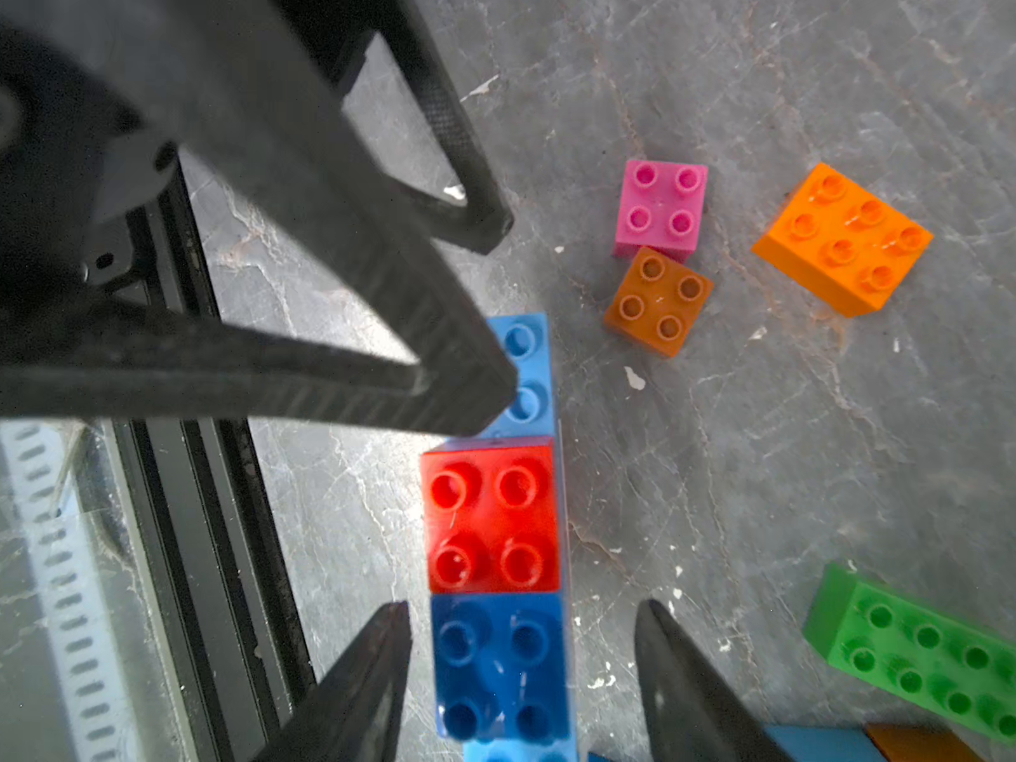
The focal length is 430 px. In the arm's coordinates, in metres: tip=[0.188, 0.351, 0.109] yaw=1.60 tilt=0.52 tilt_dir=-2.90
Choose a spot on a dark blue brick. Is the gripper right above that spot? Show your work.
Dark blue brick: at (501, 658)
Going straight down, the gripper lands at: (522, 623)
Offset right in the picture ≈ -0.004 m
Offset up in the picture ≈ -0.005 m
Picture right, in the arm's axes = (cos(yaw), sin(yaw)) = (cos(1.60), sin(1.60)) = (-0.029, 1.000)
Picture up, in the arm's axes = (-sin(yaw), cos(yaw)) = (-1.000, -0.029)
Move = offset right · picture right + offset up · picture up = -0.004 · (-0.029, 1.000) + (-0.005) · (-1.000, -0.029) = (0.005, -0.004) m
New position = tip + move = (0.188, 0.351) + (0.005, -0.004) = (0.193, 0.347) m
Length of the move = √(0.005² + (-0.004)²) = 0.006 m
Lined up (within 0.02 m)? 0.006 < 0.02, so yes
